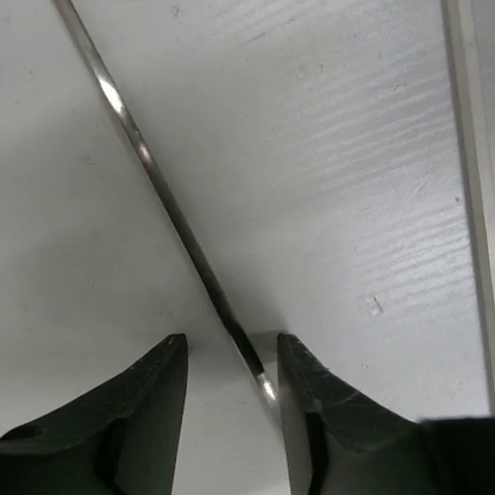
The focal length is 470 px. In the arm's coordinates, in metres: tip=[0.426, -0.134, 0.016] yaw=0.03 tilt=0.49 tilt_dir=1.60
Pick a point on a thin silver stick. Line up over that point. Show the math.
Thin silver stick: at (70, 17)
Spot straight below the gripper: (229, 339)
Error right in the picture ≈ -0.036 m
Error up in the picture ≈ 0.091 m
Picture right, in the arm's axes = (cos(yaw), sin(yaw)) = (cos(0.03), sin(0.03)) = (1.000, 0.030)
Picture up, in the arm's axes = (-sin(yaw), cos(yaw)) = (-0.030, 1.000)
Move = error right * picture right + error up * picture up = -0.036 * (1.000, 0.030) + 0.091 * (-0.030, 1.000) = (-0.039, 0.090) m
Target = tip + move = (0.426, -0.134) + (-0.039, 0.090) = (0.387, -0.044) m
Length of the move = sqrt((-0.039)^2 + 0.090^2) = 0.098 m
Lined up before the move (within 0.02 m)? 0.098 >= 0.02, so no
